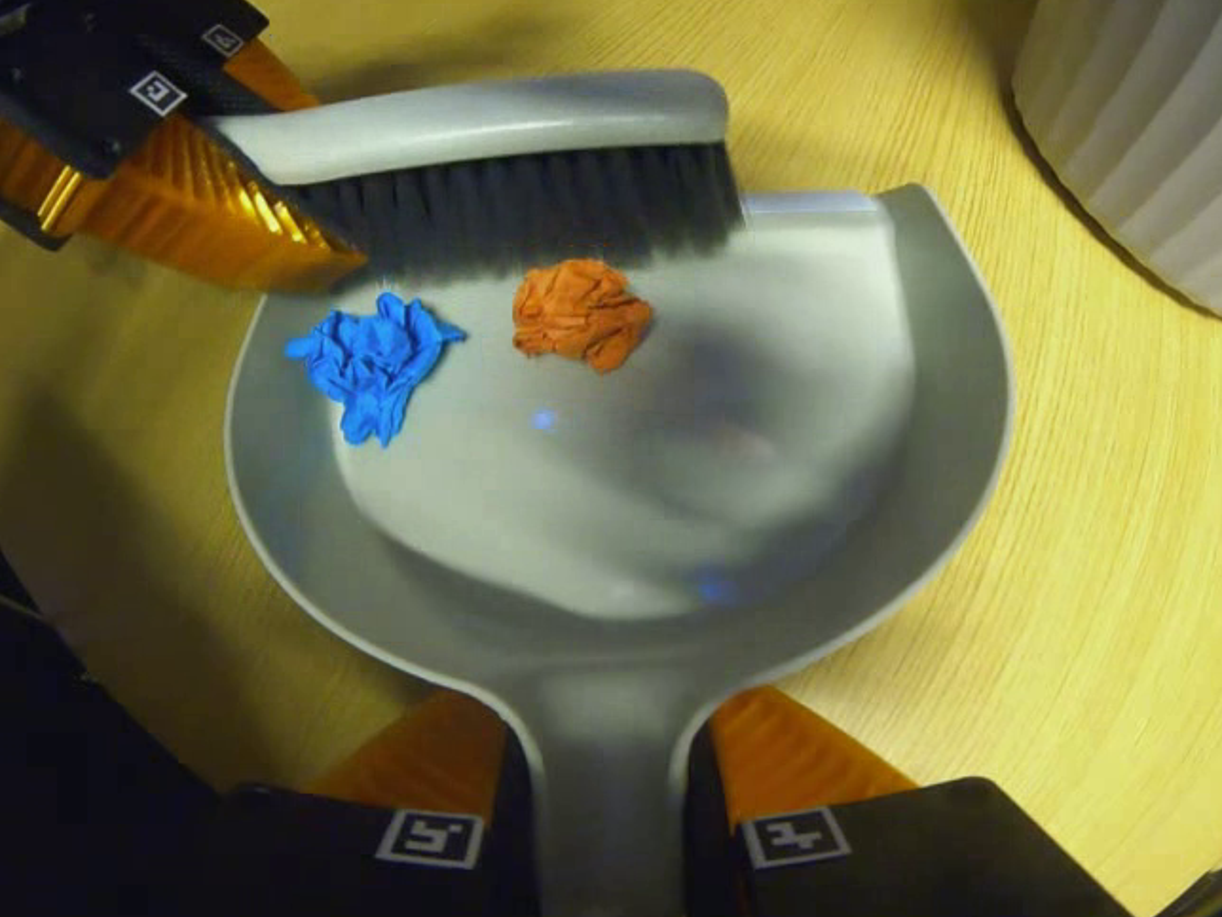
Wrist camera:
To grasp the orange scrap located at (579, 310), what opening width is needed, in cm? About 3.8 cm.
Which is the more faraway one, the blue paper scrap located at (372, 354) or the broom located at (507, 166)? The blue paper scrap is farther.
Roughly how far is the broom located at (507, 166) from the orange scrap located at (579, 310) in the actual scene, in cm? 4.8 cm or so.
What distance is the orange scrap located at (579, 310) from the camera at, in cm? The depth is 16.3 cm.
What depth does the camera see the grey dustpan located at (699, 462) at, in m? The camera is 0.152 m from the grey dustpan located at (699, 462).
